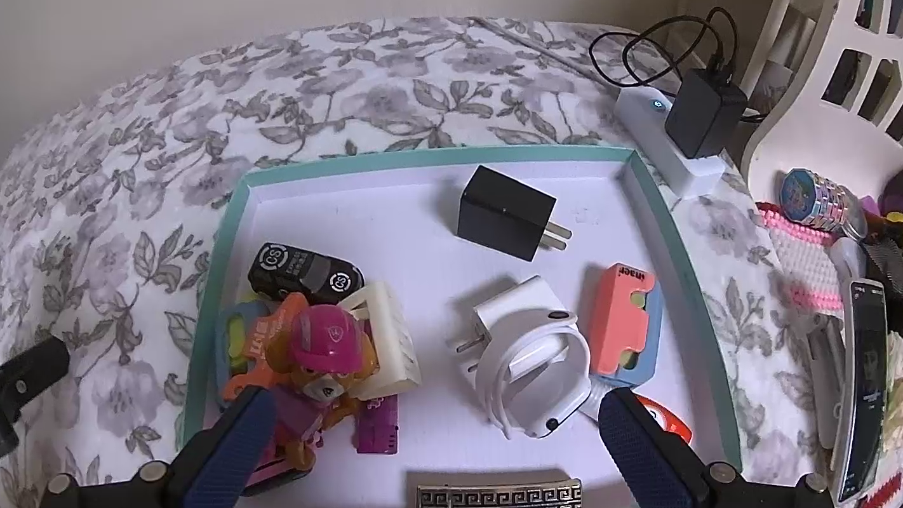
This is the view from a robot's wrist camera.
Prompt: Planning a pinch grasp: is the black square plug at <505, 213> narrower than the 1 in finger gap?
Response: no

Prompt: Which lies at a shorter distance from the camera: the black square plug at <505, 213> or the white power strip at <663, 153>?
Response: The black square plug.

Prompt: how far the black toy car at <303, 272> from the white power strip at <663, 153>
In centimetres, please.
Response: Approximately 27.8 cm.

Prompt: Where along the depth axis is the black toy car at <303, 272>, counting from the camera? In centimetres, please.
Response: 20.5 cm from the camera.

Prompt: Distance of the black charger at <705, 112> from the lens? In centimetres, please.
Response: Close to 20.8 cm.

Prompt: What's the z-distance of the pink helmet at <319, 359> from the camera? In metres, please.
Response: 0.141 m from the camera.

